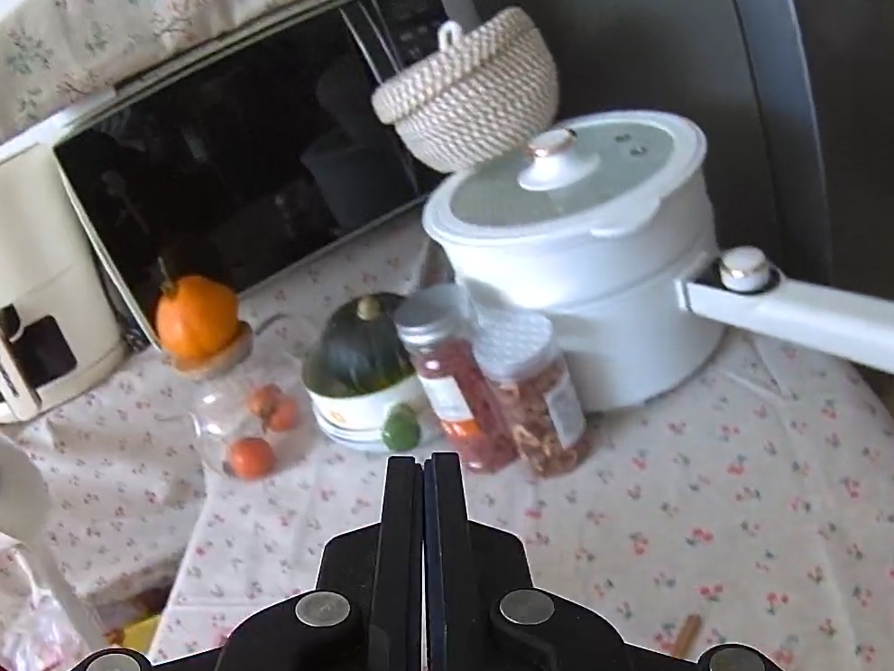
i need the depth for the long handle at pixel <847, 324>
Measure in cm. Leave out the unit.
35.8

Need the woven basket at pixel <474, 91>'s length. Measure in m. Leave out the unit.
0.160

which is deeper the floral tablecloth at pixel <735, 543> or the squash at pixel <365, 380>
squash

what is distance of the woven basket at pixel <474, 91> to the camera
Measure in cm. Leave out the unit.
54.6

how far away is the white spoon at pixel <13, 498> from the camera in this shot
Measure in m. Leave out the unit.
0.253

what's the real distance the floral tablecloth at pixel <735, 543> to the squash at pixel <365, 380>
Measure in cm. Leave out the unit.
33.3

